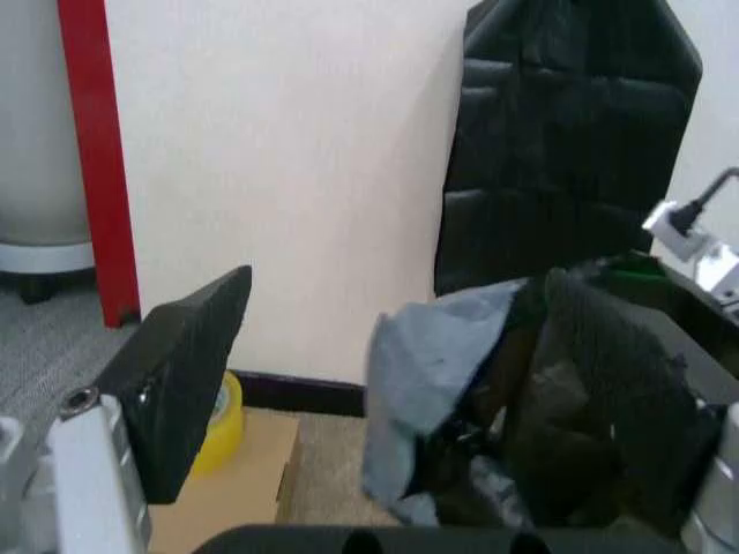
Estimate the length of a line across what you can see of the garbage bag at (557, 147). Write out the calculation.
Physical size ≈ 27.8 cm
Edge pixels: (455, 134), (674, 163)
Size in pixels = sqrt((674 - 455)^2 + (163 - 134)^2) = 221 px
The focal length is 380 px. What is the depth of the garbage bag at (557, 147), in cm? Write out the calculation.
Depth = focal length * physical size / size in pixels = 380 * 27.8 / 221 = 47.8 cm
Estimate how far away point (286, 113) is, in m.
0.51
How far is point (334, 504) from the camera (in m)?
0.53
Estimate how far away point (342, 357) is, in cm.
61.1
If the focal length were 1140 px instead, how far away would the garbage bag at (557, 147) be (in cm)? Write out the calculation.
Depth = focal length * physical size / size in pixels = 1140 * 27.8 / 221 = 143.4 cm
